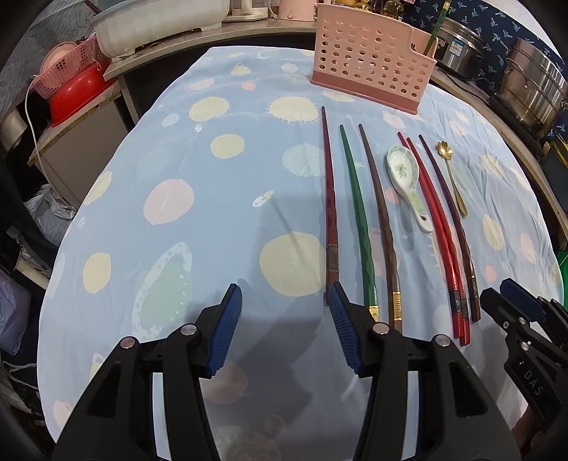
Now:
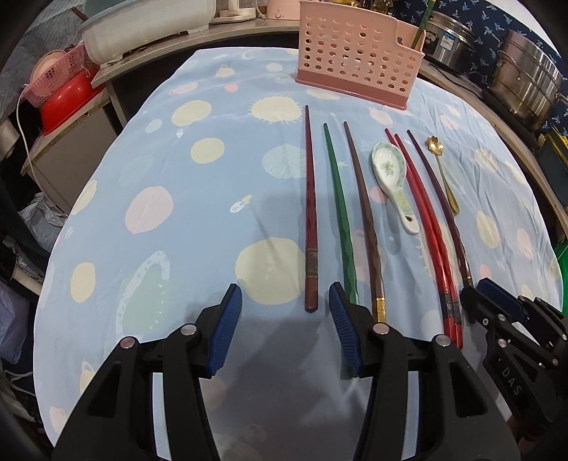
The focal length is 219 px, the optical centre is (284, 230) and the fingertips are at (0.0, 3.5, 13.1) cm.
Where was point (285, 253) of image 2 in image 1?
[307, 247]
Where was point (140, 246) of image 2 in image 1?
[159, 238]
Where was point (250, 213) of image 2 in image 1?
[272, 208]
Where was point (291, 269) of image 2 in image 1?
[313, 263]
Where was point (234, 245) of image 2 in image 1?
[257, 239]
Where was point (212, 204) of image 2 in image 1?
[232, 199]
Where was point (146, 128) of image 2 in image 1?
[163, 122]
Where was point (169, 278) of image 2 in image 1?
[191, 270]
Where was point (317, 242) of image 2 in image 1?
[337, 238]
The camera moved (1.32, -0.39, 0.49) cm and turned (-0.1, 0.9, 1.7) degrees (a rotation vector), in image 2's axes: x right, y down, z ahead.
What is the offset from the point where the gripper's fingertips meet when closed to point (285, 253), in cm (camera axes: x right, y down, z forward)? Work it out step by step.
Same point in image 1: (307, 247)
Lens distortion: small
With the camera's turn undone = (307, 247) rotated by (0.1, -0.9, -1.7) degrees = (304, 246)
Disparity in x = 304 − 285 = 19 px
Pixels from centre = 304 − 284 = 20 px
Depth = (focal length × move right − pixels from centre × move ahead) / disparity = (219 × 1.32 − 20 × 0.49) / 19 = (289.08 − 9.8) / 19 = 279.28 / 19 = 14.7 cm
Right of the camera = (x − centre x) × depth / focal length = (285 − 284) × 14.7 / 219 = 0.1 cm
Down from the camera = (y − centre y) × depth / focal length = (253 − 230) × 14.7 / 219 = 1.5 cm
From the fingertips = (right, down, depth) − fingertips = (0.1, 1.5, 14.7) − (0.0, 3.5, 13.1) = (0.1, -2.0, 1.6) cm
Between the fingers? no
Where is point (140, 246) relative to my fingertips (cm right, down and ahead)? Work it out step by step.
Same point in image 1: (159, 238)
Lens distortion: too large to triangulate
Depth ≈ 13.6 cm
Right of the camera ≈ -10.6 cm
Down from the camera ≈ 1.2 cm
From the fingertips = (right, down, depth) − fingertips = (-10.6, 1.2, 13.6) − (0.0, 3.5, 13.1) = (-10.6, -2.3, 0.5) cm
Between the fingers? no
